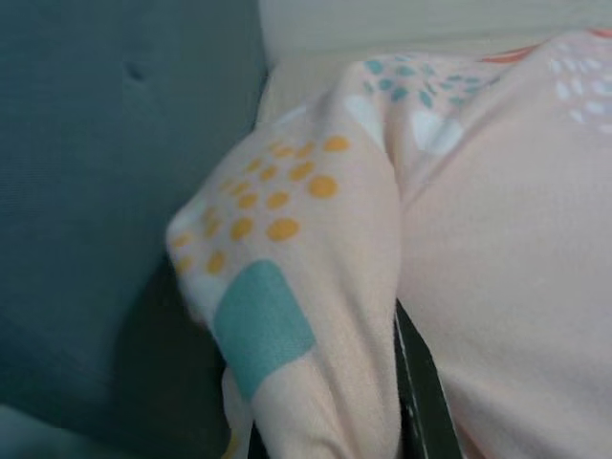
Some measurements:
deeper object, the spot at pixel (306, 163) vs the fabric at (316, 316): spot at pixel (306, 163)
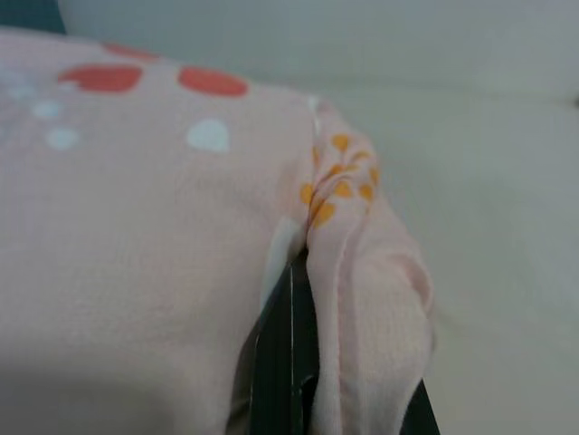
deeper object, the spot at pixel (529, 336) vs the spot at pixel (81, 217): spot at pixel (529, 336)
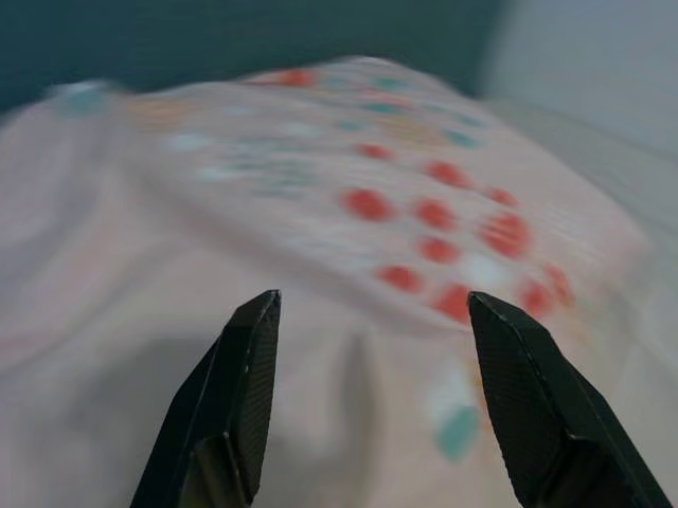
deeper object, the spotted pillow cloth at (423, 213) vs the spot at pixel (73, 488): spotted pillow cloth at (423, 213)
